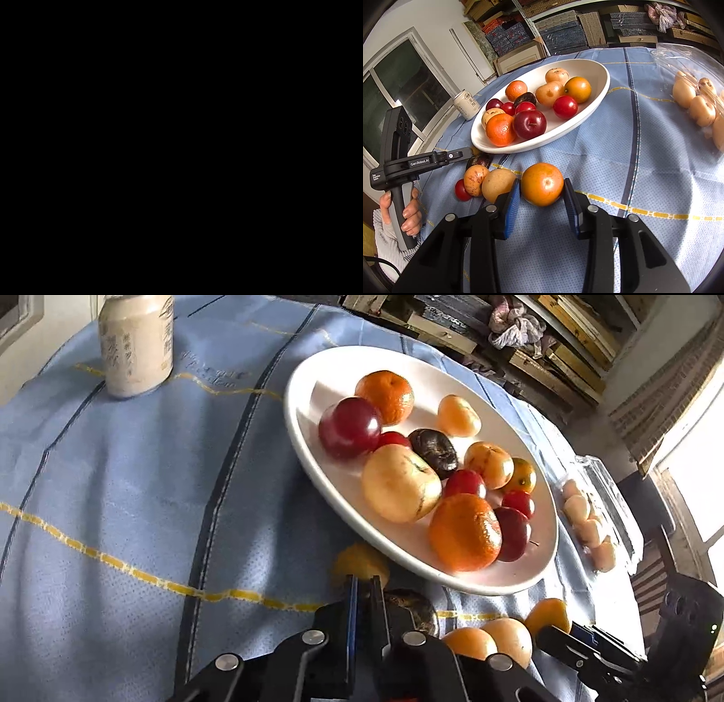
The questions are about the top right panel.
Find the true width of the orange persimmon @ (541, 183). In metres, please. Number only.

0.037

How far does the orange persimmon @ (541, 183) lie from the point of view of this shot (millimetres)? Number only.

106

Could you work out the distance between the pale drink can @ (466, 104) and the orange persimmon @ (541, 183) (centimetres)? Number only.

37.1

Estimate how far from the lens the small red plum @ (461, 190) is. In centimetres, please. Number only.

16.0

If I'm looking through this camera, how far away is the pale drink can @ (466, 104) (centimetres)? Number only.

35.6

